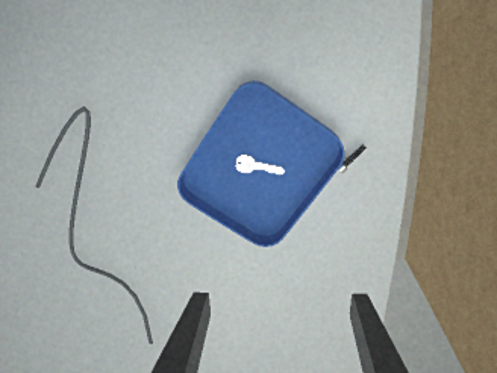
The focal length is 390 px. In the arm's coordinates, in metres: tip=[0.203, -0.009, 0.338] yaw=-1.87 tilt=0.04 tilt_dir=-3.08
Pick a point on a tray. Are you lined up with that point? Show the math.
Tray: at (271, 143)
Spot straight below the gripper: (278, 139)
Offset right in the picture ≈ -0.006 m
Offset up in the picture ≈ -0.004 m
Picture right, in the arm's axes = (cos(yaw), sin(yaw)) = (cos(-1.87), sin(-1.87)) = (-0.295, -0.956)
Picture up, in the arm's axes = (-sin(yaw), cos(yaw)) = (0.956, -0.295)
Move = offset right * picture right + offset up * picture up = -0.006 * (-0.295, -0.956) + (-0.004) * (0.956, -0.295) = (-0.002, 0.007) m
Goal = tip + move = (0.203, -0.009) + (-0.002, 0.007) = (0.201, -0.002) m
Length of the move = sqrt((-0.002)^2 + 0.007^2) = 0.007 m
Lined up (within 0.02 m)? 0.007 < 0.02, so yes
